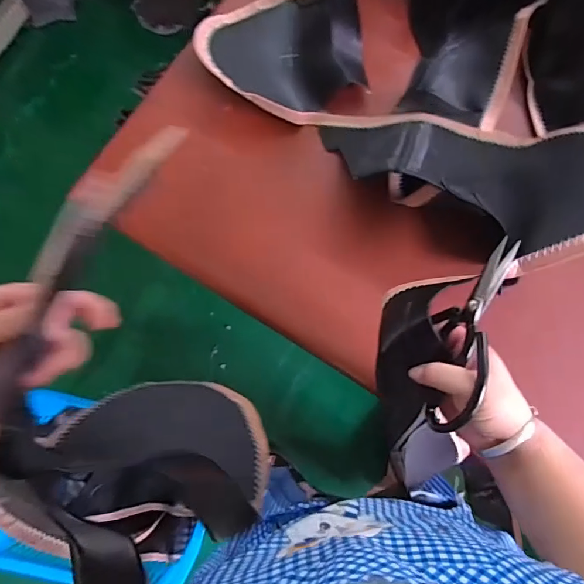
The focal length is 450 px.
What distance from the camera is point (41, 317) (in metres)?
0.310

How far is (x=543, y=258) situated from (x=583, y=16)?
38.3 cm

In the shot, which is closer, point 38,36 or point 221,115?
point 221,115

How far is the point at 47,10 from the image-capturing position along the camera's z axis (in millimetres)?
1670

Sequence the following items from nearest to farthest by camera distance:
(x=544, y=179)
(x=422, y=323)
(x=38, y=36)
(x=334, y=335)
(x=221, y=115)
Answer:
1. (x=422, y=323)
2. (x=544, y=179)
3. (x=334, y=335)
4. (x=221, y=115)
5. (x=38, y=36)

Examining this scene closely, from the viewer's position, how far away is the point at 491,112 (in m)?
0.571

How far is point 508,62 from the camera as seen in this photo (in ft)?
1.859

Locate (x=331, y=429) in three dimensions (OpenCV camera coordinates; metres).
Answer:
(0.120, 0.390, 1.267)

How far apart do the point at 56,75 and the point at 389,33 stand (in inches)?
54.66

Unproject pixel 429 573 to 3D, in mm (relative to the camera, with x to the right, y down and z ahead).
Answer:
(66, 134, 205)

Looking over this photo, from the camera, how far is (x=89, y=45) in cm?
167.2

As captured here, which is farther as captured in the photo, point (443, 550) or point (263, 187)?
point (263, 187)

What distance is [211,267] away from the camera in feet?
1.857

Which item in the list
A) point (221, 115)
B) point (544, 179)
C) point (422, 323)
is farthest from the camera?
point (221, 115)

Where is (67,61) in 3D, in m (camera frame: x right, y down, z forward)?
(-0.749, -0.783, 1.644)

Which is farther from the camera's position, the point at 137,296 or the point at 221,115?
the point at 137,296

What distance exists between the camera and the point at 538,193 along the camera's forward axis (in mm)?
443

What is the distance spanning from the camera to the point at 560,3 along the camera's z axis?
0.554 meters

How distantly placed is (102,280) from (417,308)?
3.850 ft

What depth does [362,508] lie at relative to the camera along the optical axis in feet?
1.106

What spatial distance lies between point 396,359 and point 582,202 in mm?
233

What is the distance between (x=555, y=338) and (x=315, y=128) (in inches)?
16.42

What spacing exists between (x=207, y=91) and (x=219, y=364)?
0.865 meters
